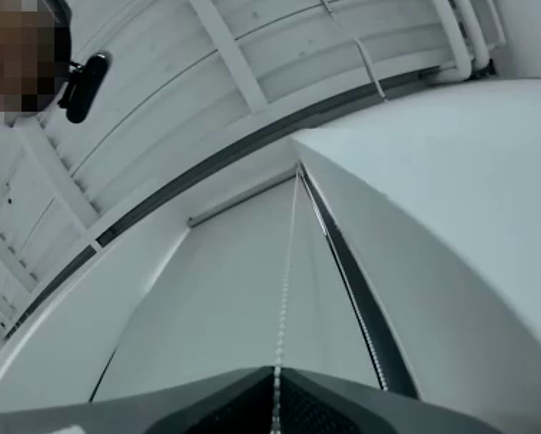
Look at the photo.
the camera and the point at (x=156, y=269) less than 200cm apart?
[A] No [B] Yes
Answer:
[B] Yes
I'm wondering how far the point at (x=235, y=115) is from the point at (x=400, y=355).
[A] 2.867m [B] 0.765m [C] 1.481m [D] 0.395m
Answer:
[C] 1.481m
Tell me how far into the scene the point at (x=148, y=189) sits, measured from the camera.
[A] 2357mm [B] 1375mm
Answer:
[B] 1375mm
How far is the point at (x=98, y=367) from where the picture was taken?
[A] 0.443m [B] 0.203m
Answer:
[A] 0.443m
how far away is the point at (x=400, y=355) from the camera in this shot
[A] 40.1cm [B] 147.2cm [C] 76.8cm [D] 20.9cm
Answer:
[D] 20.9cm
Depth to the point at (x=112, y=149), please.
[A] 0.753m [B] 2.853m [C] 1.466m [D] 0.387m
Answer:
[C] 1.466m
